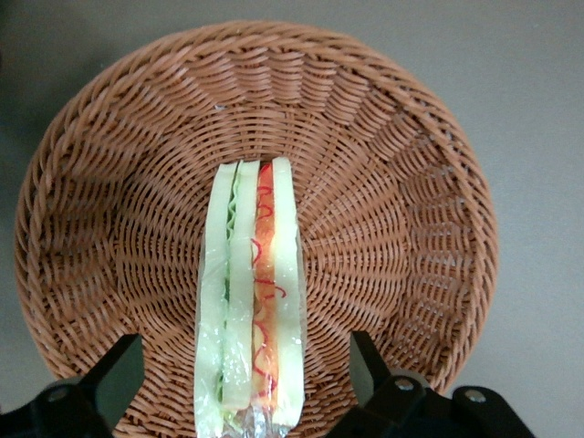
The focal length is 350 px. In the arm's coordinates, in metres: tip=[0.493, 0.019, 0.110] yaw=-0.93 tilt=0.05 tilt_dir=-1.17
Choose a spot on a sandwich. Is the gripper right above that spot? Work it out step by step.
Sandwich: pixel (249, 297)
Going straight down, the gripper lands at: (268, 331)
Offset right in the picture ~ -0.009 m
Offset up in the picture ~ 0.013 m
Picture right, in the arm's axes = (cos(yaw), sin(yaw)) = (cos(-0.93), sin(-0.93)) = (0.598, -0.802)
Picture up, in the arm's axes = (-sin(yaw), cos(yaw)) = (0.802, 0.598)
Move = offset right * picture right + offset up * picture up = -0.009 * (0.598, -0.802) + 0.013 * (0.802, 0.598) = (0.005, 0.015) m
Target = tip + move = (0.493, 0.019) + (0.005, 0.015) = (0.498, 0.034) m
Distance to move = sqrt(0.005**2 + 0.015**2) = 0.016 m
Lined up (within 0.02 m)? 0.016 < 0.02, so yes
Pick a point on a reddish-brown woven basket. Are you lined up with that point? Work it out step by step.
Reddish-brown woven basket: pixel (401, 182)
Going straight down, the gripper lands at: (268, 331)
Offset right in the picture ~ 0.094 m
Offset up in the picture ~ 0.064 m
Picture right, in the arm's axes = (cos(yaw), sin(yaw)) = (cos(-0.93), sin(-0.93)) = (0.598, -0.802)
Picture up, in the arm's axes = (-sin(yaw), cos(yaw)) = (0.802, 0.598)
Move = offset right * picture right + offset up * picture up = 0.094 * (0.598, -0.802) + 0.064 * (0.802, 0.598) = (0.108, -0.037) m
Target = tip + move = (0.493, 0.019) + (0.108, -0.037) = (0.601, -0.018) m
Distance to move = sqrt(0.108**2 + (-0.037)**2) = 0.114 m
Lined up (within 0.02 m)? 0.114 >= 0.02, so no
